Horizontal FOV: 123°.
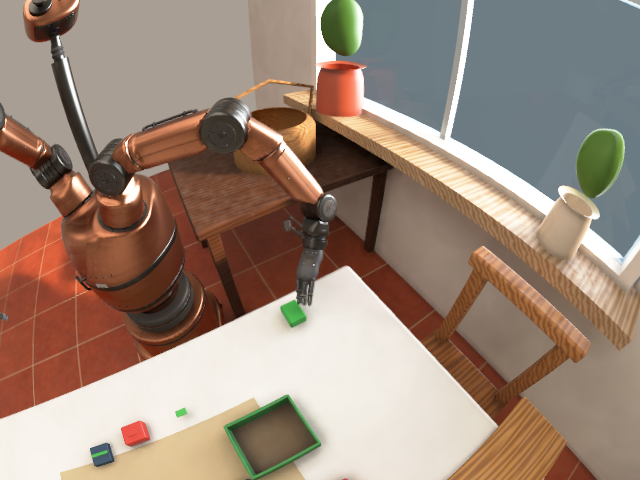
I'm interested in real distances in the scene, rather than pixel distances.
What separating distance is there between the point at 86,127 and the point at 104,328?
146.1 centimetres

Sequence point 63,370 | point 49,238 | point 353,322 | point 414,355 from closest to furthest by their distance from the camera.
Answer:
1. point 414,355
2. point 353,322
3. point 63,370
4. point 49,238

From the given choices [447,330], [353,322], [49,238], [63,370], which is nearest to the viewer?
[353,322]

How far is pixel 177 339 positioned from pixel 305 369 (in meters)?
0.634

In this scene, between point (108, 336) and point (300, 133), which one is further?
point (108, 336)

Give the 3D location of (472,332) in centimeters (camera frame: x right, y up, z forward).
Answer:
(83.8, -50.8, 143.7)

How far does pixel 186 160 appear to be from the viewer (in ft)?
5.059

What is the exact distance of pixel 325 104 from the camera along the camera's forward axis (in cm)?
139.7

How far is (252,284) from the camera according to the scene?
180.9cm

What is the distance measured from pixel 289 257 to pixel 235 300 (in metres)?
0.553

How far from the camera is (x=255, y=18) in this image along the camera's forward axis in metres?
2.094

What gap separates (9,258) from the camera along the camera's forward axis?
6.197 ft

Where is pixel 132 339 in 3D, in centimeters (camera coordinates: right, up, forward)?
(-112.5, -59.7, 147.5)

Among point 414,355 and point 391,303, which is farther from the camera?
point 391,303

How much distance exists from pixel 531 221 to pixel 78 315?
2.571 meters

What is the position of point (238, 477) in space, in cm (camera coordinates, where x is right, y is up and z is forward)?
(-16.9, -49.3, 46.5)

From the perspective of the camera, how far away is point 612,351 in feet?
2.310

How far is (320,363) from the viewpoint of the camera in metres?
0.673

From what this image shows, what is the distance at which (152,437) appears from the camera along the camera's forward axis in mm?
506

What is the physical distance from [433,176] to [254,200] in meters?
0.734

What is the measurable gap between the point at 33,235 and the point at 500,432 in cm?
388.1

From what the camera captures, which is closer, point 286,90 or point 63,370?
point 63,370

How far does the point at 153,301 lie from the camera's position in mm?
866
